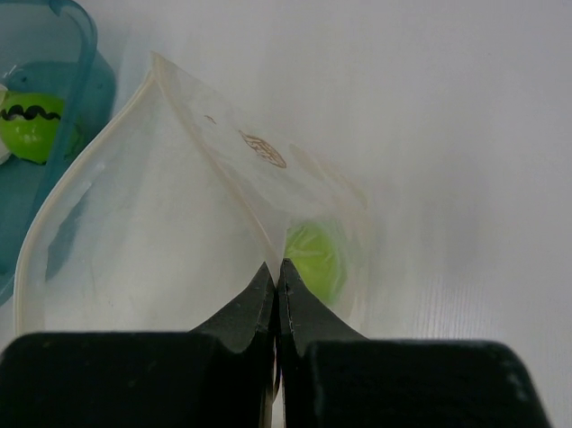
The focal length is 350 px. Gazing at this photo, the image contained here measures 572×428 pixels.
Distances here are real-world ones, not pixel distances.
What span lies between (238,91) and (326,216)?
7.56 inches

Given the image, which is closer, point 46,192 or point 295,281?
point 295,281

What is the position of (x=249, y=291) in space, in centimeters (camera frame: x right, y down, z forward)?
(-1.1, 2.3, 10.5)

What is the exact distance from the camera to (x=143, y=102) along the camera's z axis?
44.7 centimetres

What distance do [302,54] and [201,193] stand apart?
205 mm

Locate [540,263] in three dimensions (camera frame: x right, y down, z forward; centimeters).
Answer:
(23.9, 4.7, 32.7)

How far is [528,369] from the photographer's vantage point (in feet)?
1.020

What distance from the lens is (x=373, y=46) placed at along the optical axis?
16.02 inches

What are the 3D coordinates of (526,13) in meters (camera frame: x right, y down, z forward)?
(0.260, -0.217, 0.380)

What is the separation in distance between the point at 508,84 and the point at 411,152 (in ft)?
0.406

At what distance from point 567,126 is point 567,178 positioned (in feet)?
0.178

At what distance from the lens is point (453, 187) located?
0.357 metres

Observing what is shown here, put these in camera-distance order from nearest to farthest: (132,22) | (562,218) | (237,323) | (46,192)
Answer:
(237,323) → (562,218) → (46,192) → (132,22)

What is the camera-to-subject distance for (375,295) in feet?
1.147

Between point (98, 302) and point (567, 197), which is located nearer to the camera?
point (567, 197)

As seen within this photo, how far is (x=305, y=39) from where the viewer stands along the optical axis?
42.7 centimetres

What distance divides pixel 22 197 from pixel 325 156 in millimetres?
398

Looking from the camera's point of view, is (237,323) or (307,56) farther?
(307,56)

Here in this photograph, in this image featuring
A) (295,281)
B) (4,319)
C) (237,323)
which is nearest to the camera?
(237,323)

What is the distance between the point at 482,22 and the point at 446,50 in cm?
5.0

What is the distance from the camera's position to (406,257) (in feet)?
1.152

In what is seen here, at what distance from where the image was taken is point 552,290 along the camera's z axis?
0.320 metres

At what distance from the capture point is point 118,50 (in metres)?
0.479
